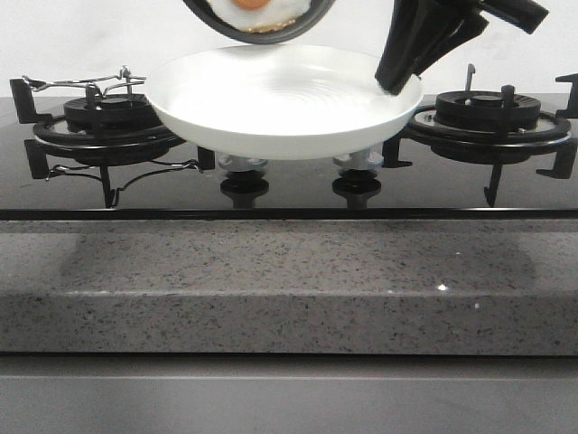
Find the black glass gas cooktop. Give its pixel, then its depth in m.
(432, 190), 0.484 m
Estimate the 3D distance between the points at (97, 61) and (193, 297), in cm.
68.8
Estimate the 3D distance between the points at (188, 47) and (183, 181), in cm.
24.0
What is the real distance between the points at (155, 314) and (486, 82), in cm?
73.3
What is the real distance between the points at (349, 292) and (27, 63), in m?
0.798
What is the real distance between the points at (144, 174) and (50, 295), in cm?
63.8
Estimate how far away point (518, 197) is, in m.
0.846
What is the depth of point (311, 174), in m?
0.840
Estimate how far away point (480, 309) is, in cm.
23.2
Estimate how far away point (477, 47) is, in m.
0.752
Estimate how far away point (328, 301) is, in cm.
23.2
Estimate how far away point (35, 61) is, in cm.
77.6
